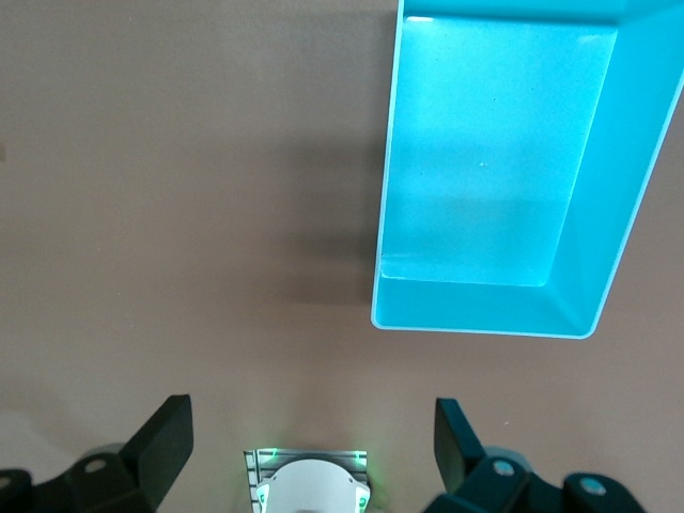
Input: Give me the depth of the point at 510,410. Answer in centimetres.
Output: 61.8 cm.
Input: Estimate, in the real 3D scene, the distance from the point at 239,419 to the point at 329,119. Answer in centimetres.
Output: 46.2 cm.
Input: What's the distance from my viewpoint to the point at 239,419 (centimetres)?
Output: 63.3 cm.
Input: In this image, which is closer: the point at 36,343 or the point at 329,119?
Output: The point at 329,119.
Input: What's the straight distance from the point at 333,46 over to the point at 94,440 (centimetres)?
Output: 68.5 cm.
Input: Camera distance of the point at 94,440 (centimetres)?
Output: 65.8 cm.
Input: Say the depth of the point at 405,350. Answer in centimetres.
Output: 57.5 cm.
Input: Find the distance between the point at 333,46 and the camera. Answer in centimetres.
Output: 42.5 cm.
